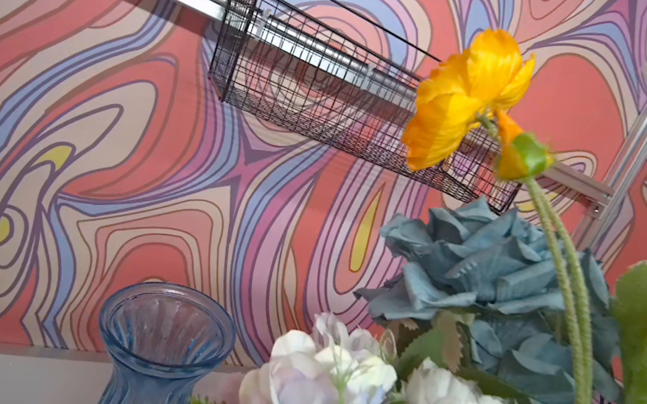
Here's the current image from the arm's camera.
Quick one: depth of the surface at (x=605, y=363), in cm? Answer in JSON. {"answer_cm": 20.3}
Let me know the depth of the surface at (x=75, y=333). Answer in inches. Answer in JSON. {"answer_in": 22.2}
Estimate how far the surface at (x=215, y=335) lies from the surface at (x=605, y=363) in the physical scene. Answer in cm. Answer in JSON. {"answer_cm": 26.7}
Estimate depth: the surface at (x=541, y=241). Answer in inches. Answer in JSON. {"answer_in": 7.4}
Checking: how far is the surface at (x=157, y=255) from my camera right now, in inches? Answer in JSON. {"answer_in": 22.6}
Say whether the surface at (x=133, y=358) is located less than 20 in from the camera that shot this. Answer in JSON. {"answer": true}
